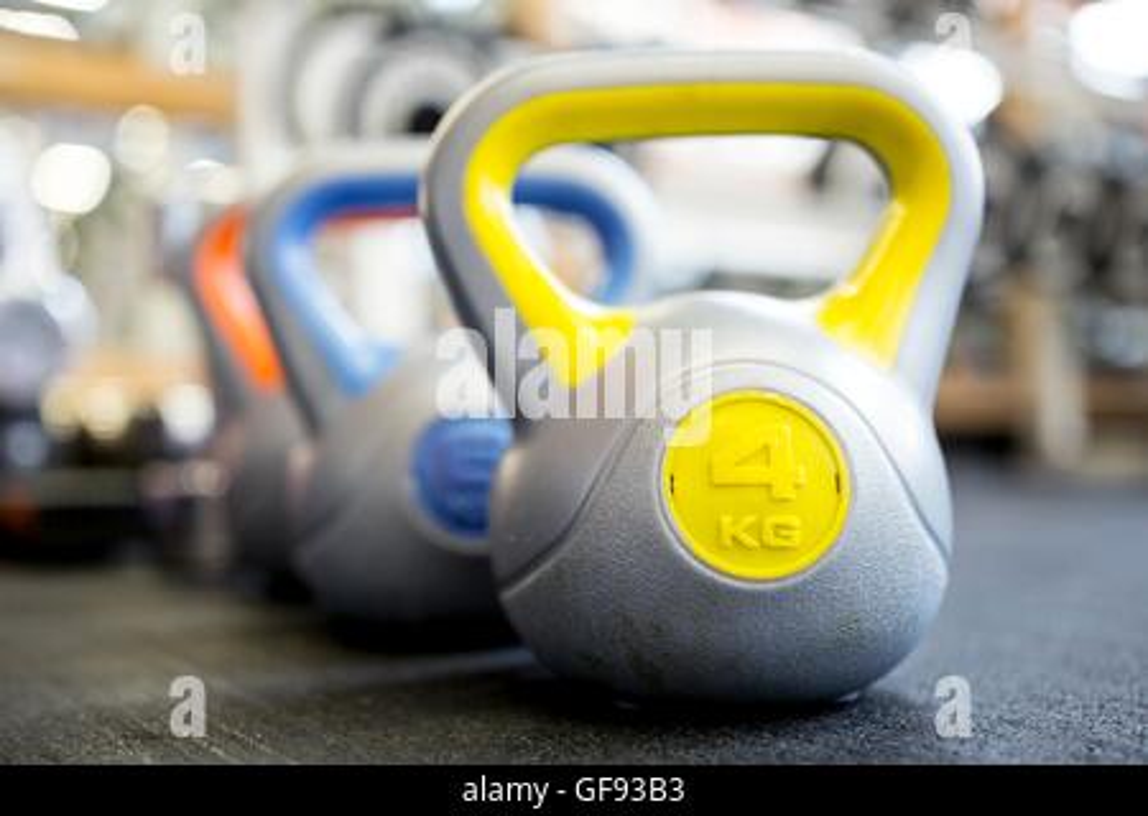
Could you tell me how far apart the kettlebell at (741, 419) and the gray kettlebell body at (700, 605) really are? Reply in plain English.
The kettlebell at (741, 419) and the gray kettlebell body at (700, 605) are 2.6in apart.
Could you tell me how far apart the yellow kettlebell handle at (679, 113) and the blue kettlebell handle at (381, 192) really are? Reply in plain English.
The yellow kettlebell handle at (679, 113) and the blue kettlebell handle at (381, 192) are 9.4in apart.
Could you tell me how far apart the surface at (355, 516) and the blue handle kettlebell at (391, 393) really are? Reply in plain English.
The surface at (355, 516) and the blue handle kettlebell at (391, 393) are 2.2in apart.
